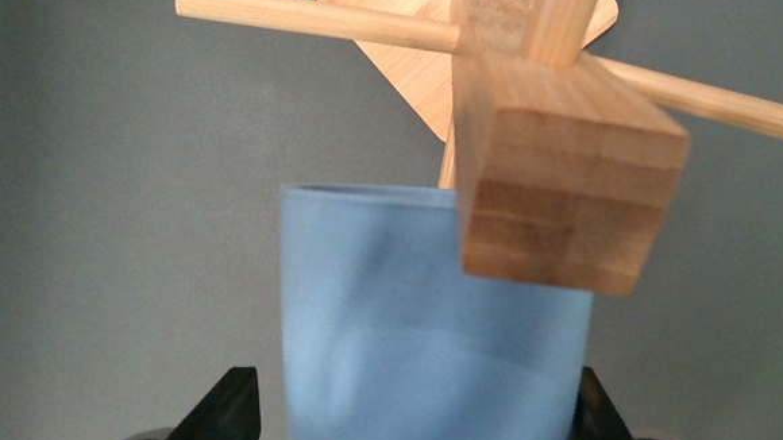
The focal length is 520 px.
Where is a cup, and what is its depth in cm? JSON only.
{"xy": [434, 374], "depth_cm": 11.3}
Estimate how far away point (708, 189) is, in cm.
43.9
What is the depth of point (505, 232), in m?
0.08
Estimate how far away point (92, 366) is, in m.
0.55
